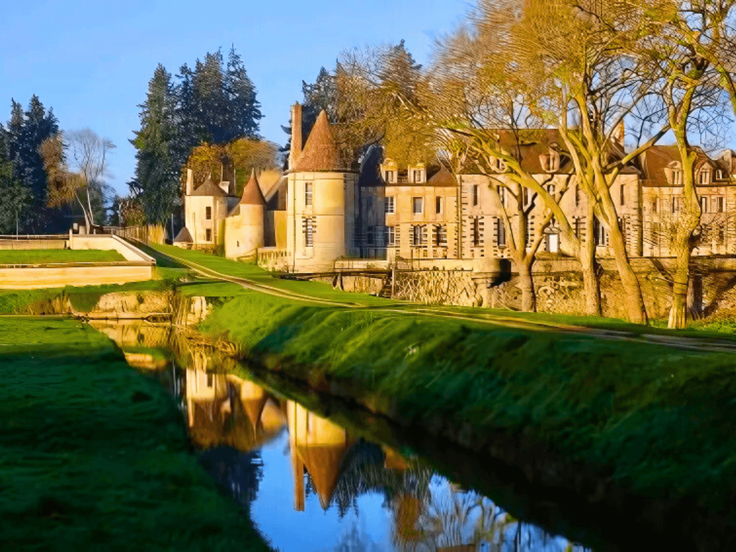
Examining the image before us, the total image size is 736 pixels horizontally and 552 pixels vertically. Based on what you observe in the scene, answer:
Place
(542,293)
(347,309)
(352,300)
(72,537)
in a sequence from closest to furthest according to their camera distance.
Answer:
1. (72,537)
2. (347,309)
3. (352,300)
4. (542,293)

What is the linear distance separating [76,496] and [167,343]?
29.9m

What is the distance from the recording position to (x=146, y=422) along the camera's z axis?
57.3 feet

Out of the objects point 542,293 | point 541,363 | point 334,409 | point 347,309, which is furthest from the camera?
point 542,293

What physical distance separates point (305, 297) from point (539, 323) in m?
17.0

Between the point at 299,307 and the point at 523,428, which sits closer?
the point at 523,428

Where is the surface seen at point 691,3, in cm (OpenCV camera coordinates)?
(861, -726, 3057)

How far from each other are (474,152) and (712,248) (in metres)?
30.2

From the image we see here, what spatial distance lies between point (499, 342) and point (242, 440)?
5.53 meters

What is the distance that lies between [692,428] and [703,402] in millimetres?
659

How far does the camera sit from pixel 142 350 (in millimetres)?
38404

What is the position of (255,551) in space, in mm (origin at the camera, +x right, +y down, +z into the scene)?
(-1105, 2699, 11214)

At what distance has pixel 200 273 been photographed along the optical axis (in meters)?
63.6

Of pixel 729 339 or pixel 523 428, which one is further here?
pixel 729 339

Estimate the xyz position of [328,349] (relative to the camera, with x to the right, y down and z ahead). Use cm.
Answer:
(-104, 195, 3043)

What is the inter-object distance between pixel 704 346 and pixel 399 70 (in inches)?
1019

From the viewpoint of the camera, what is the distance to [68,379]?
2190 cm

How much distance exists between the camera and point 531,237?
3016 inches

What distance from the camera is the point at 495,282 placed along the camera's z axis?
5850 cm

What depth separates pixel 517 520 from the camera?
15462 mm

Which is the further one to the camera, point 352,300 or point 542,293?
point 542,293

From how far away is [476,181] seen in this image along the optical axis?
2986 inches

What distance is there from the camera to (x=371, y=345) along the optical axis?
28157 mm
